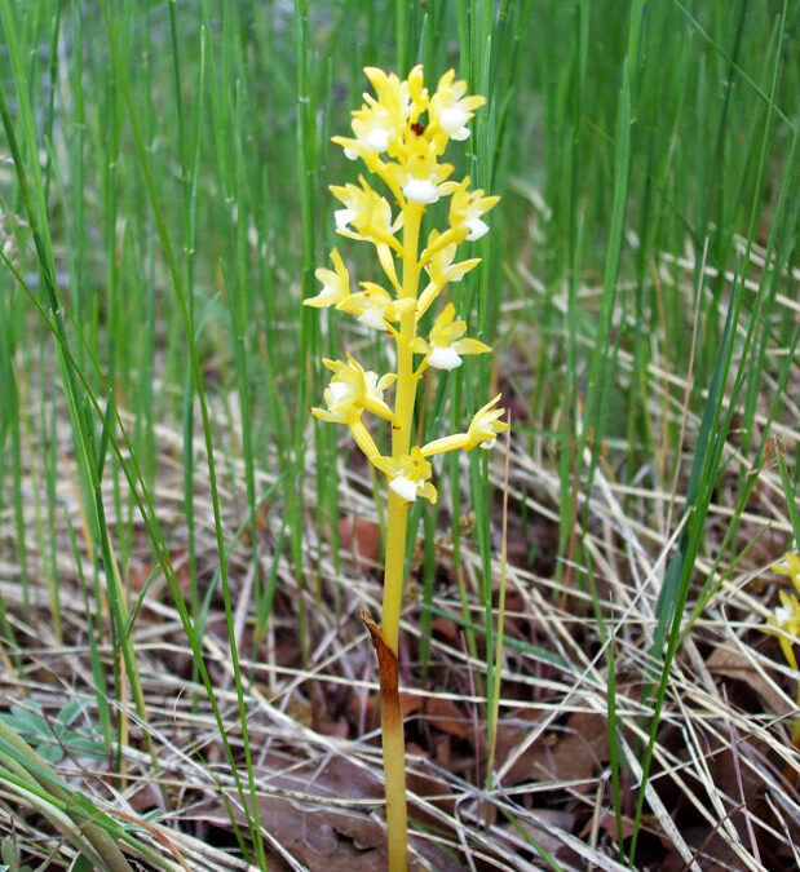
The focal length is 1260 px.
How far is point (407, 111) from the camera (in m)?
0.25
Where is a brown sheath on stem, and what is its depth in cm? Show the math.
Position in the image: (385, 674)
Edges: (365, 609), (396, 727)
Apparent size = √((396 − 365)² + (727 − 609)²) = 122 px
Real size ≈ 2.6 cm
Distance from the camera = focal length × real size ÷ apparent size = 1260 × 2.6 ÷ 122 = 26.9 cm
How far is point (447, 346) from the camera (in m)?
0.26
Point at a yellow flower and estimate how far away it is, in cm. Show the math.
Position in the image: (474, 433)
Edges: (424, 456), (504, 414)
Apparent size = √((504 − 424)² + (456 − 414)²) = 90 px
Real size ≈ 1.9 cm
Distance from the camera = focal length × real size ÷ apparent size = 1260 × 1.9 ÷ 90 = 26.6 cm
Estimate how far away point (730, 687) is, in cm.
35.0
